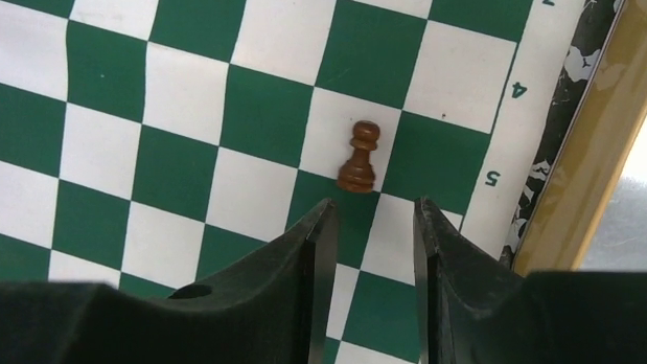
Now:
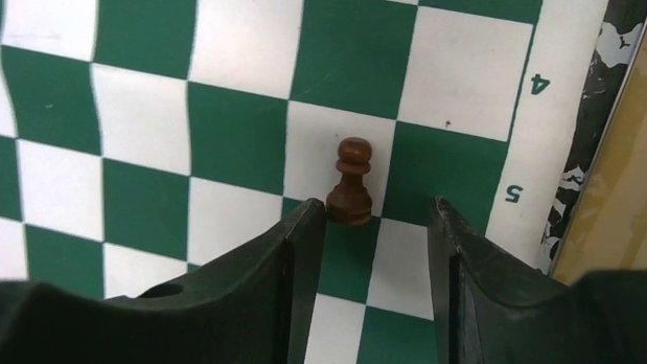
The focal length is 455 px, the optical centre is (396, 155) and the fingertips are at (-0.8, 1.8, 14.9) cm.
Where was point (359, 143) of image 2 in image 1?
[370, 125]
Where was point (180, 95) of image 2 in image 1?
[221, 75]
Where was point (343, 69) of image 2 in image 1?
[362, 65]
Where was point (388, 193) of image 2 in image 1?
[388, 172]
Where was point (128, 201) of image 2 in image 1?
[159, 164]
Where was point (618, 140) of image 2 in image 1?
[577, 141]
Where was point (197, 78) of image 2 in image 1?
[238, 62]
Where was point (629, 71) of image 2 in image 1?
[589, 86]
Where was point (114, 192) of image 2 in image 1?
[147, 156]
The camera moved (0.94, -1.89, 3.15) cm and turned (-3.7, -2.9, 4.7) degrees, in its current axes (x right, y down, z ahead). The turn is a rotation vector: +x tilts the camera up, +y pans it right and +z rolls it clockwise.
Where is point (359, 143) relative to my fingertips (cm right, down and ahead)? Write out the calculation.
Match in image 1: (370, 125)
Lens distortion: small
With the camera's turn undone = (370, 125) rotated by (3.7, 2.9, -4.7) degrees = (389, 97)
Parallax in y = 97 - 143 = -46 px
Pixels from centre = 97 - 155 = -58 px
Depth = (focal length * move down - pixels from centre * move ahead) / parallax = (455 * (-1.89) - (-58) * 3.15) / (-46) = (-859.95 - (-182.7)) / (-46) = -677.25 / (-46) = 14.7 cm
Right of the camera = (x - centre x) * depth / focal length = (359 - 396) * 14.7 / 455 = -1.2 cm
Down from the camera = (y - centre y) * depth / focal length = (143 - 155) * 14.7 / 455 = -0.4 cm
Offset = (right, down, depth) - fingertips = (-1.2, -0.4, 14.7) - (-0.8, 1.8, 14.9) = (-0.4, -2.2, -0.2) cm
If I closed now, would that point be between the fingertips? maybe
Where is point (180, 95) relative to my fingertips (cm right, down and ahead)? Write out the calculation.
Match in image 1: (221, 75)
Lens distortion: small
With the camera's turn undone = (221, 75) rotated by (3.7, 2.9, -4.7) degrees = (238, 60)
Parallax in x = 238 - 180 = 58 px
Pixels from centre = 238 - 396 = -158 px
Depth = (focal length * move right - pixels from centre * move ahead) / parallax = (455 * 0.94 - (-158) * 3.15) / 58 = (427.7 - (-497.7)) / 58 = 925.4 / 58 = 16.0 cm
Right of the camera = (x - centre x) * depth / focal length = (180 - 396) * 16.0 / 455 = -7.6 cm
Down from the camera = (y - centre y) * depth / focal length = (95 - 155) * 16.0 / 455 = -2.1 cm
Offset = (right, down, depth) - fingertips = (-7.6, -2.1, 16.0) - (-0.8, 1.8, 14.9) = (-6.8, -3.9, 1.1) cm
If I closed now, would that point be between the fingertips? no
